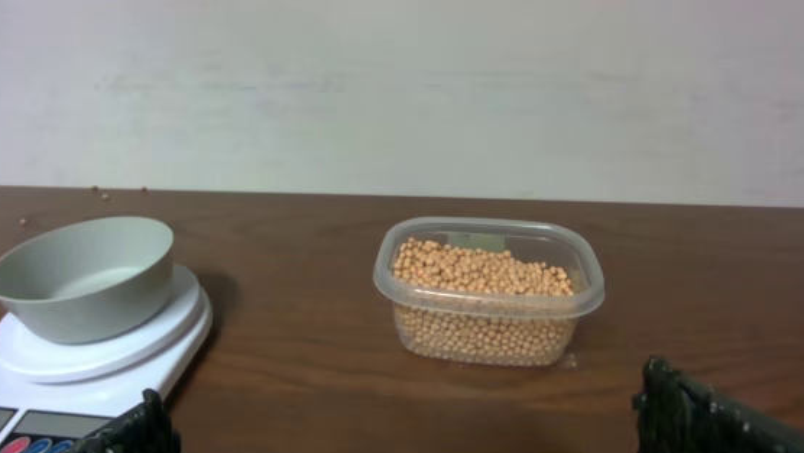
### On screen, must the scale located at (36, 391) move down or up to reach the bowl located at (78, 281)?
up

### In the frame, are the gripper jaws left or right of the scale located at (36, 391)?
right

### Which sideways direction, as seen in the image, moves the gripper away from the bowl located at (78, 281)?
right

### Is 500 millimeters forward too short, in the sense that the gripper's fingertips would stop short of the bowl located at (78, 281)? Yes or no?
no

